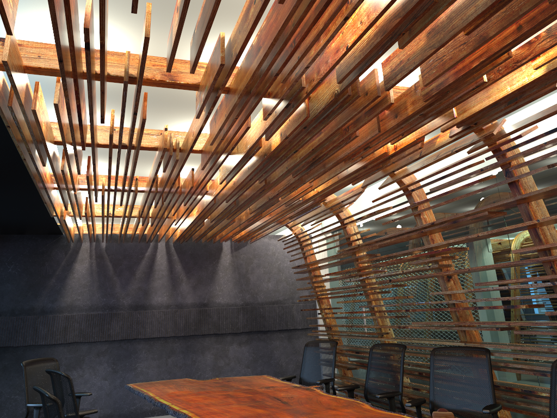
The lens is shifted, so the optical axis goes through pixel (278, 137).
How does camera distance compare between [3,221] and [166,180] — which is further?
[3,221]

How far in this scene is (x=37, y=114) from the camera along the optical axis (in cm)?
320

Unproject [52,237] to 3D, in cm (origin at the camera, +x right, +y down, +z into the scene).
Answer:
(-396, 175, 836)

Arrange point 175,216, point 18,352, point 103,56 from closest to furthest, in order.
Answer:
point 103,56
point 175,216
point 18,352

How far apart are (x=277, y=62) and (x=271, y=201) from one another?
3437mm

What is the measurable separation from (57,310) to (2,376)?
116cm

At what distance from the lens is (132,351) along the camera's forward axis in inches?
321

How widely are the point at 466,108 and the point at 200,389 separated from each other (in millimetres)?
4292

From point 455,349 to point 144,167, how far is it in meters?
4.37

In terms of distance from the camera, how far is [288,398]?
461 cm

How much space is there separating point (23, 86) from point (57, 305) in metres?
6.31

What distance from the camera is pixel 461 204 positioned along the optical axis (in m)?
6.16

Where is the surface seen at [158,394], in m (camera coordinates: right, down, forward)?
(-1.32, 2.84, 5.27)

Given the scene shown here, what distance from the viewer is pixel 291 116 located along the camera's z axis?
3688 mm

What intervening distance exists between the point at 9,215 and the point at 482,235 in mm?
6002

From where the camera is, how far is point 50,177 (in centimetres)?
522

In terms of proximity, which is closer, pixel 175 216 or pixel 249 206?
pixel 249 206

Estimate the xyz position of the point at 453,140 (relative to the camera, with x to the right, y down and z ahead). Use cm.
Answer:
(147, 2, 400)

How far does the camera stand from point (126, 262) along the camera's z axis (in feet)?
28.2

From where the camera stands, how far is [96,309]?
8198 millimetres

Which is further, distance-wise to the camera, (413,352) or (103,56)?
(413,352)

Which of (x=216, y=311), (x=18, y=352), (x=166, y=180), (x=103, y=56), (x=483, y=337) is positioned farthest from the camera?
(x=216, y=311)

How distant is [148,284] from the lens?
8.60m
